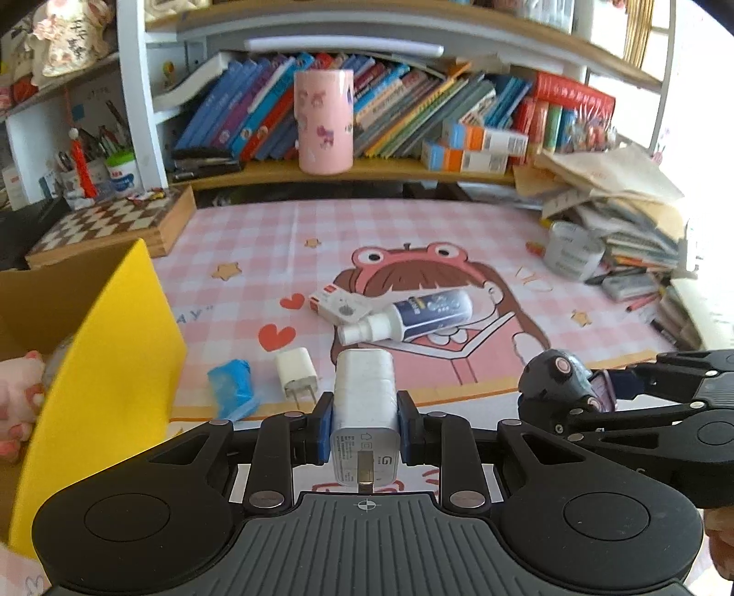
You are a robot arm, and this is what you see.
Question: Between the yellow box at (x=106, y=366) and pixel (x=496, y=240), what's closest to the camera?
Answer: yellow box at (x=106, y=366)

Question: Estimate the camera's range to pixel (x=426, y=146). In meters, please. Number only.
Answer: 0.515

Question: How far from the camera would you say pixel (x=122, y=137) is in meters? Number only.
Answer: 0.520

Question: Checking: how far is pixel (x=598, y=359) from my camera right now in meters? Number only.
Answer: 0.286

